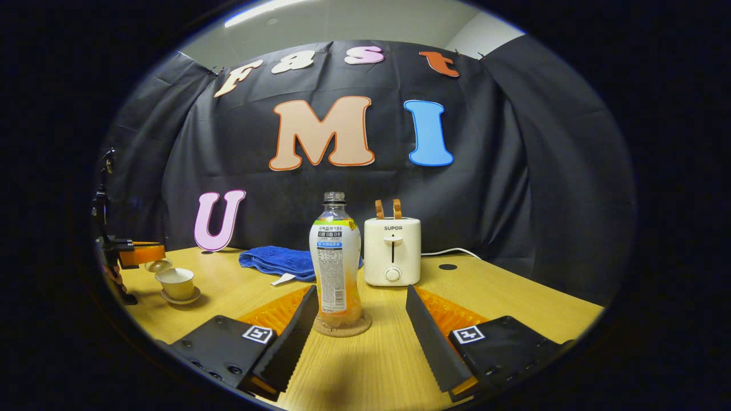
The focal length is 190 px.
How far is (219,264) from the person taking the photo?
1.415 feet

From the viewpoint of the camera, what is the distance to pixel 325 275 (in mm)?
196

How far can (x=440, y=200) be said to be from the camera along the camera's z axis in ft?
1.94

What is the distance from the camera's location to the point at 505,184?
1.745 ft

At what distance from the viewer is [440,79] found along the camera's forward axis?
556 mm

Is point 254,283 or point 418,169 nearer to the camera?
point 254,283

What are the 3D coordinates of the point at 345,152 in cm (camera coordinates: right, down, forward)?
(-6.8, -22.5, 59.3)

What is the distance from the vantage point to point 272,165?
1.979 ft

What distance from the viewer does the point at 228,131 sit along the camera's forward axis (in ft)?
1.84

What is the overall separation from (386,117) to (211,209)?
816 millimetres

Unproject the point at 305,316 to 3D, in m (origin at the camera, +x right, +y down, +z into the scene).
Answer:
(-0.042, 0.083, 0.102)

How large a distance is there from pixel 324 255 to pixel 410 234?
0.701 feet

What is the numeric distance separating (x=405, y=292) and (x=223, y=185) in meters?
0.78

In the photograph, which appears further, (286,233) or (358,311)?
(286,233)

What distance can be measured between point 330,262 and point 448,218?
20.43 inches

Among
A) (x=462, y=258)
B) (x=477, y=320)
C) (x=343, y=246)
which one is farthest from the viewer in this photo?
(x=462, y=258)

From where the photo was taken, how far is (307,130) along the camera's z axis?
23.09 inches

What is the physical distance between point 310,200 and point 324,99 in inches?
17.93

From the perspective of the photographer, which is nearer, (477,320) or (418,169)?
(477,320)

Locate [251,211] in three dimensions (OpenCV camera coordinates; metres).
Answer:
(-0.442, 0.005, 0.612)

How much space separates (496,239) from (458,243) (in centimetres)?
16.7

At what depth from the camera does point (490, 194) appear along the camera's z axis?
56.0 centimetres

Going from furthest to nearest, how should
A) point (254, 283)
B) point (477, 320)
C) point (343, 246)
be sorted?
point (254, 283), point (343, 246), point (477, 320)
